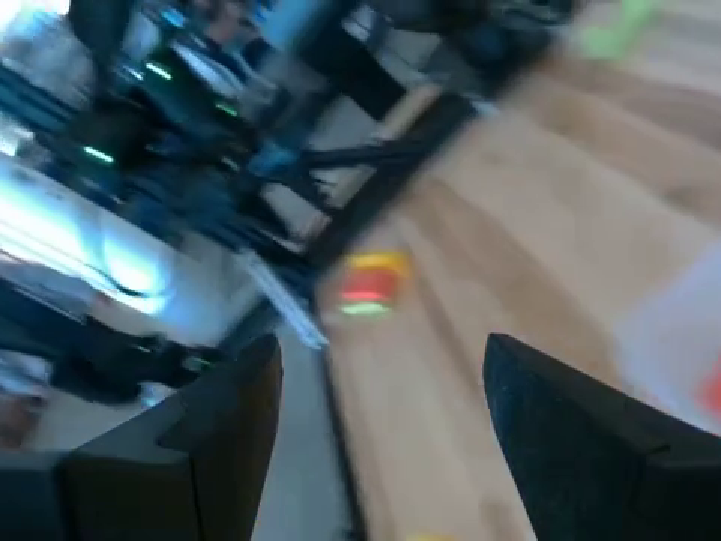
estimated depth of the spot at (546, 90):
50.3 centimeters
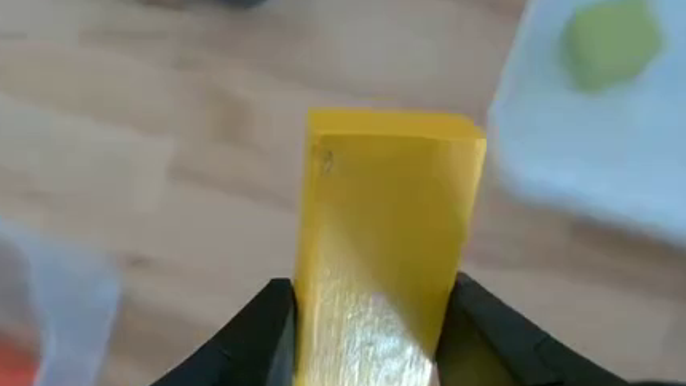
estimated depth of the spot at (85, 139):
30.7 centimeters
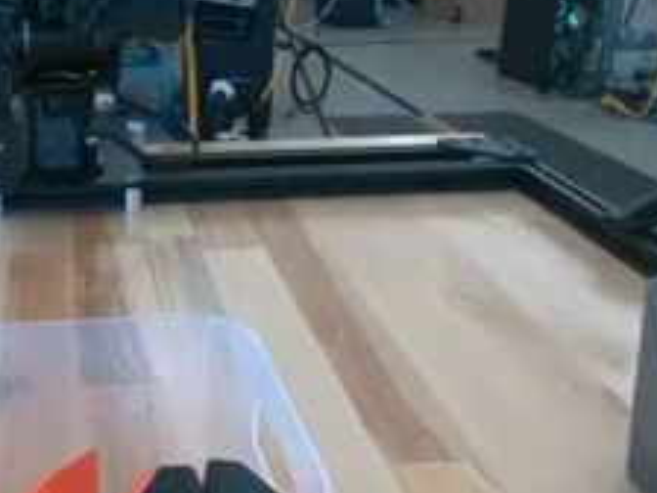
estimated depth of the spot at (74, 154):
72.0 centimeters
